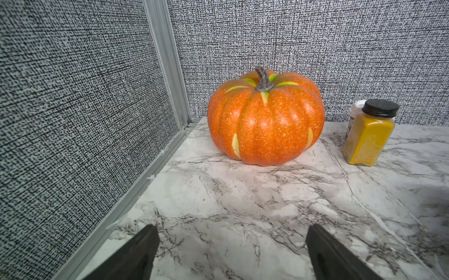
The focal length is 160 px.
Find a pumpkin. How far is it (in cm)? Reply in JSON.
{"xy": [265, 109], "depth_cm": 23.3}
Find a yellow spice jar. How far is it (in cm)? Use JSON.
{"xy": [371, 129], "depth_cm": 24.7}
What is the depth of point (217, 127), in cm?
26.2
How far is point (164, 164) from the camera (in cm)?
32.6
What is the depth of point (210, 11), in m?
0.37
